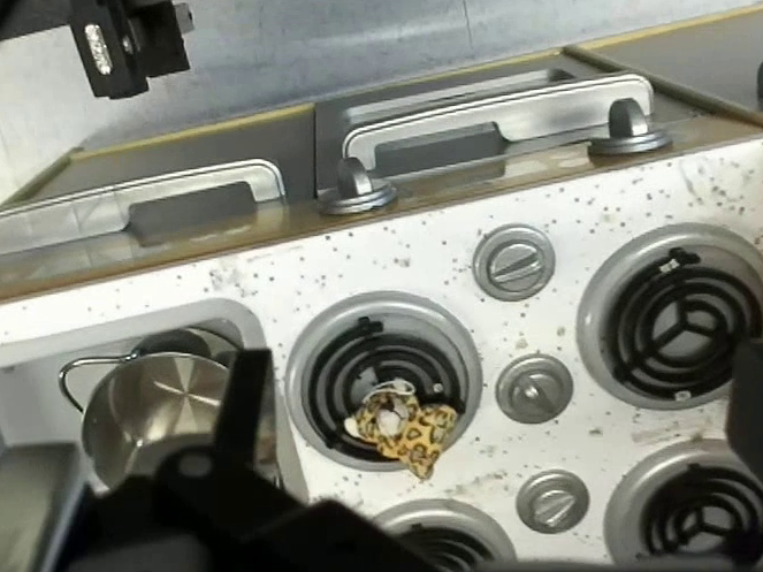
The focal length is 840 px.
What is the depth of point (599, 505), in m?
0.598
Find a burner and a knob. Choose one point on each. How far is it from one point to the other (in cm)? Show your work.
Burner: at (683, 298), depth ≈ 54.5 cm
Knob: at (555, 492), depth ≈ 59.0 cm
Gap across the image ≈ 15.4 cm
Depth gap = 59.0 - 54.5 = 4.5 cm
Total distance = √(gap across the image² + depth gap²) = √(15.4² + 4.5²) = 16.0 cm
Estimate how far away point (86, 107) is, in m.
1.033
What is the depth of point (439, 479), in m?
0.586
